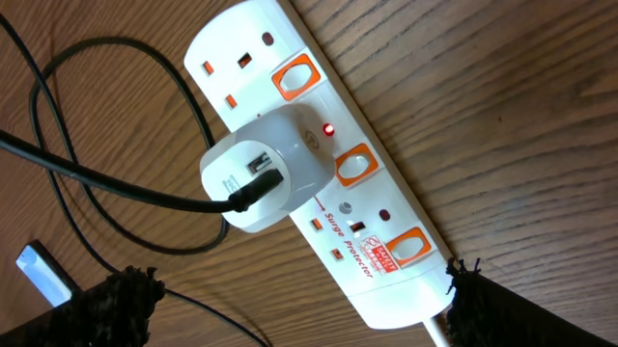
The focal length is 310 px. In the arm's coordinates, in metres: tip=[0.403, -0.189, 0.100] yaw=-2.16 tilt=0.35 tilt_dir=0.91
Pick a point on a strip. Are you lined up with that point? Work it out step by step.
Strip: at (386, 260)
Spot straight below the gripper: (360, 181)
Error right in the image ≈ 0.018 m
Error up in the image ≈ -0.045 m
Image right, in the arm's axes = (cos(yaw), sin(yaw)) = (cos(-2.16), sin(-2.16)) = (-0.556, -0.831)
Image up, in the arm's axes = (-sin(yaw), cos(yaw)) = (0.831, -0.556)
Move = error right * image right + error up * image up = 0.018 * (-0.556, -0.831) + (-0.045) * (0.831, -0.556) = (-0.047, 0.010) m
Goal = tip + move = (0.403, -0.189) + (-0.047, 0.010) = (0.356, -0.179) m
Distance to move = sqrt((-0.047)^2 + 0.010^2) = 0.048 m
Lined up (within 0.02 m)? 0.048 >= 0.02, so no
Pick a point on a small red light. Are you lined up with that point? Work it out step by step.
Small red light: at (327, 129)
Spot straight below the gripper: (360, 181)
Error right in the image ≈ -0.019 m
Error up in the image ≈ 0.027 m
Image right, in the arm's axes = (cos(yaw), sin(yaw)) = (cos(-2.16), sin(-2.16)) = (-0.556, -0.831)
Image up, in the arm's axes = (-sin(yaw), cos(yaw)) = (0.831, -0.556)
Move = error right * image right + error up * image up = -0.019 * (-0.556, -0.831) + 0.027 * (0.831, -0.556) = (0.033, 0.001) m
Goal = tip + move = (0.403, -0.189) + (0.033, 0.001) = (0.436, -0.188) m
Distance to move = sqrt(0.033^2 + 0.001^2) = 0.033 m
Lined up (within 0.02 m)? 0.033 >= 0.02, so no
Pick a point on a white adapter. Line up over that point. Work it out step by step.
White adapter: at (290, 145)
Spot straight below the gripper: (360, 181)
Error right in the image ≈ -0.026 m
Error up in the image ≈ 0.027 m
Image right, in the arm's axes = (cos(yaw), sin(yaw)) = (cos(-2.16), sin(-2.16)) = (-0.556, -0.831)
Image up, in the arm's axes = (-sin(yaw), cos(yaw)) = (0.831, -0.556)
Move = error right * image right + error up * image up = -0.026 * (-0.556, -0.831) + 0.027 * (0.831, -0.556) = (0.037, 0.007) m
Goal = tip + move = (0.403, -0.189) + (0.037, 0.007) = (0.440, -0.182) m
Distance to move = sqrt(0.037^2 + 0.007^2) = 0.038 m
Lined up already (within 0.02 m)? 0.038 >= 0.02, so no
